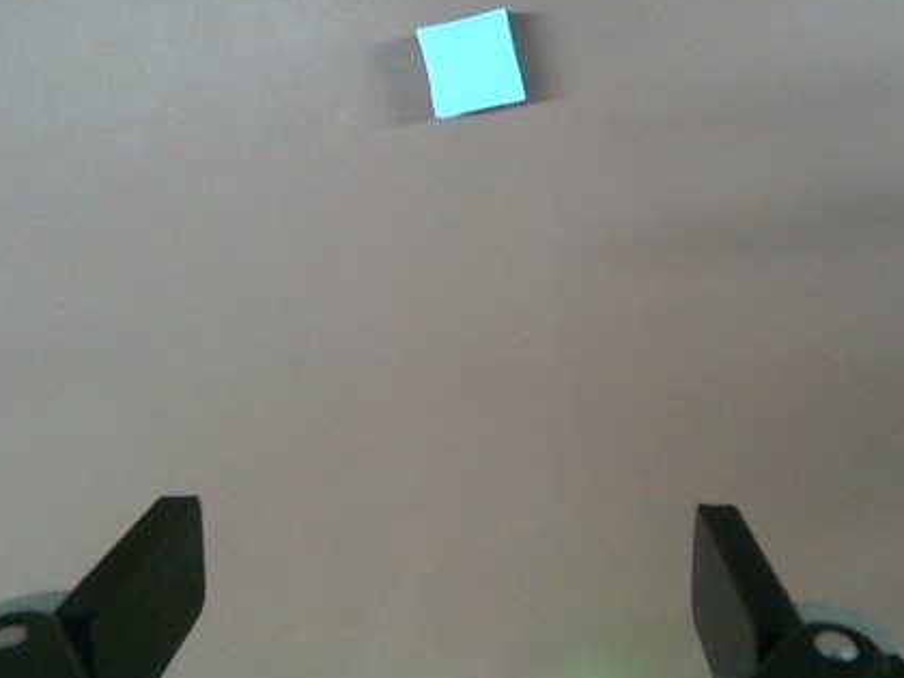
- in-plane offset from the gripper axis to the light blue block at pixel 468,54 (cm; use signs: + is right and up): [-1.2, 14.6]
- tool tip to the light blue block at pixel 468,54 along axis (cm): 38.4
